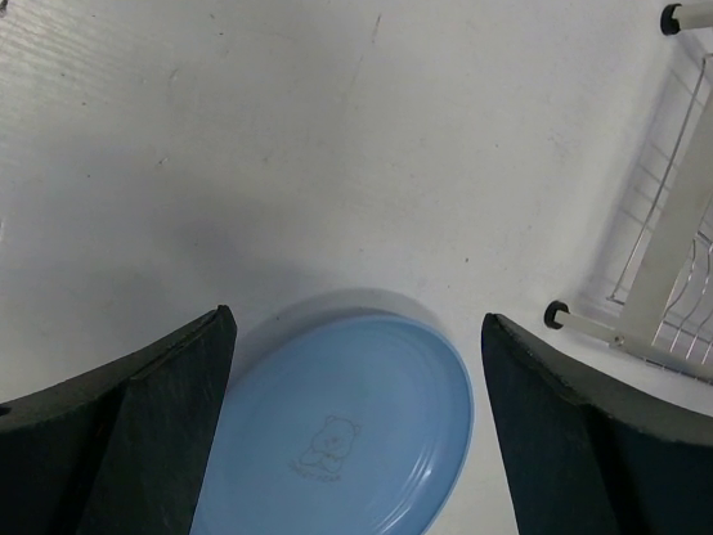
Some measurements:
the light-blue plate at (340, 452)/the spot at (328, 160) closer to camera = the spot at (328, 160)
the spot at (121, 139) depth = 8.8 in
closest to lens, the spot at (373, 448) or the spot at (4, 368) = the spot at (4, 368)
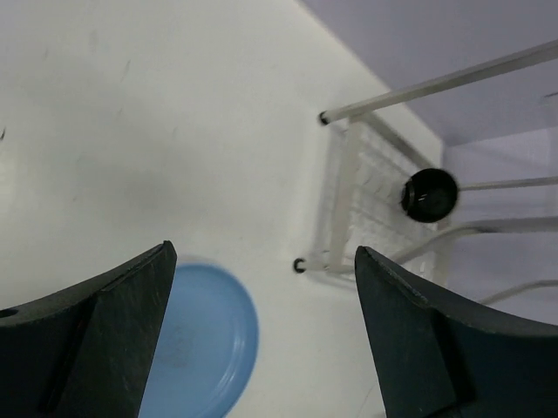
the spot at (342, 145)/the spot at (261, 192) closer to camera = the spot at (261, 192)
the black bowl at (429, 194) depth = 26.9 in
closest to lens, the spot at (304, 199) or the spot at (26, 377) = the spot at (26, 377)
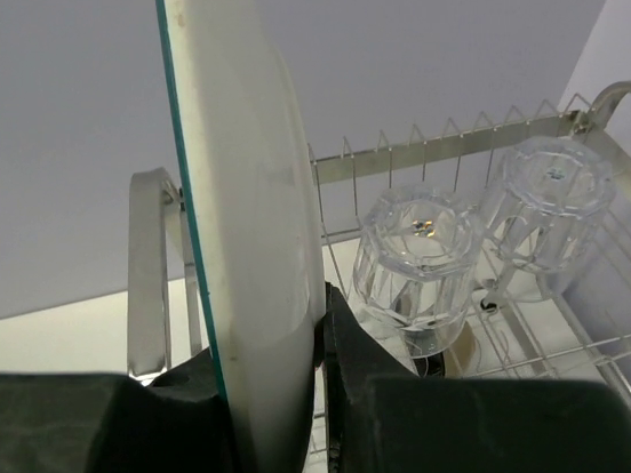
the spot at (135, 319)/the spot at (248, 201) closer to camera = the spot at (248, 201)
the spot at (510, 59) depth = 22.5 in
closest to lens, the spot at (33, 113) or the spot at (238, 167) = the spot at (238, 167)
